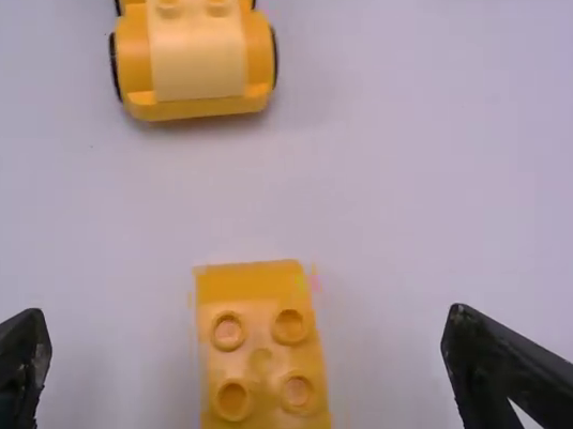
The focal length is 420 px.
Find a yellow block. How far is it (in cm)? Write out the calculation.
Position in the image: (258, 337)
Edges: (200, 349), (319, 343)
Span in pixels = sqrt((319 - 200)^2 + (349 - 343)^2) = 119 px
Real span ≈ 3.0 cm
Depth = focal length * real span / span in pixels = 420 * 3.0 / 119 = 10.6 cm
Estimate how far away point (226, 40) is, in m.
0.14
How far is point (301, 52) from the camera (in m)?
0.19
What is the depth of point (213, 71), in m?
0.14
